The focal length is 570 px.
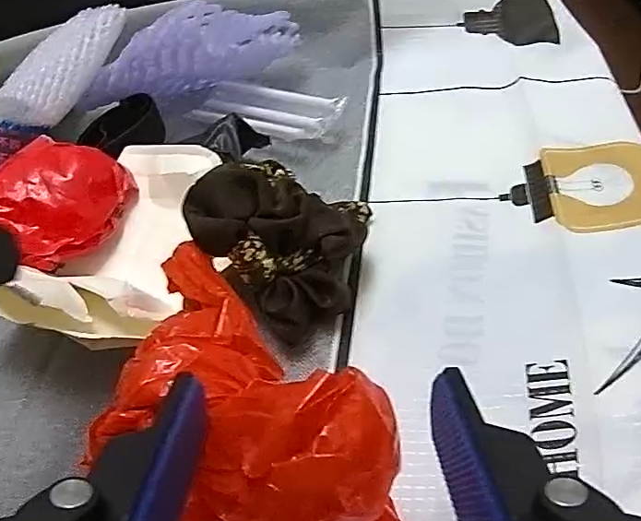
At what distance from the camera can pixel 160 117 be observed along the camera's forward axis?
0.325 meters

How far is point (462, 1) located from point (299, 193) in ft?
0.764

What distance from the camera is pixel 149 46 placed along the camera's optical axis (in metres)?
0.285

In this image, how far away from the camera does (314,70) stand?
358 millimetres

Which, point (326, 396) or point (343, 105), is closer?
point (326, 396)

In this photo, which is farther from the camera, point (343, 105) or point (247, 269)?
point (343, 105)

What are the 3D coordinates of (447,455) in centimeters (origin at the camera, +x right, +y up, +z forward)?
(2.4, -3.7, 10.3)

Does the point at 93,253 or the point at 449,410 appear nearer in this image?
the point at 449,410

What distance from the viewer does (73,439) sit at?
0.193 metres

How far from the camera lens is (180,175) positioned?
0.852 ft

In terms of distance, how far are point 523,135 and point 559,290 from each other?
0.339 ft

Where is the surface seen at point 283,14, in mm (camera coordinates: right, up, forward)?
(-23, 151, 325)

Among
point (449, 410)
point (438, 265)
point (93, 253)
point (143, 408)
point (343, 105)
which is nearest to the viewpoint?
point (449, 410)

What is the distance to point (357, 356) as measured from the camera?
0.204 metres

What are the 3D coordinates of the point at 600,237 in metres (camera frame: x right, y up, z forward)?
(0.115, 0.009, 0.213)

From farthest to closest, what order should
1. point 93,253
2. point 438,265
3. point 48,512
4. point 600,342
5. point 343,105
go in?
point 343,105 > point 93,253 > point 438,265 > point 600,342 > point 48,512

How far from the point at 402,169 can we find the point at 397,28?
5.34 inches

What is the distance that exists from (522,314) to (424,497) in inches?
3.07

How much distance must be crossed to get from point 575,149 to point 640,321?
0.343 ft

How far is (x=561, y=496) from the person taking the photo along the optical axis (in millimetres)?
70

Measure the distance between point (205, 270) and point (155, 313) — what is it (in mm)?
36

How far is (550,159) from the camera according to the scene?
0.255 metres

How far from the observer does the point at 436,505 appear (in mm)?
159
